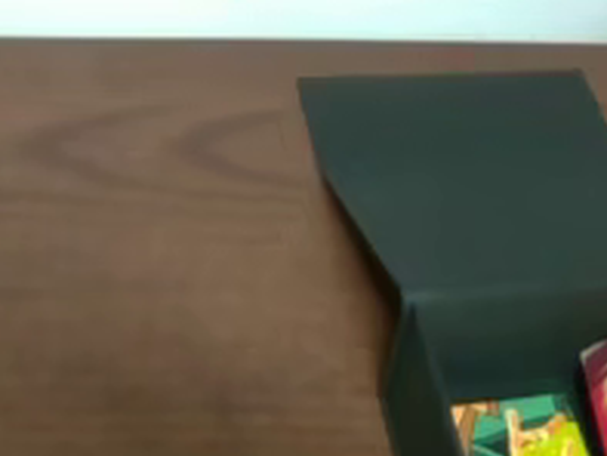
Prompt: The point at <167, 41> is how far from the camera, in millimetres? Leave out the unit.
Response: 672

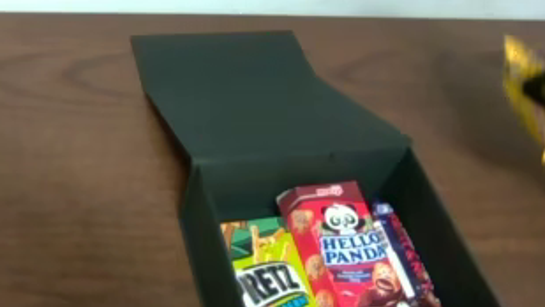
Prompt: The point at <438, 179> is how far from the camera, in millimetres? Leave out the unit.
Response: 624

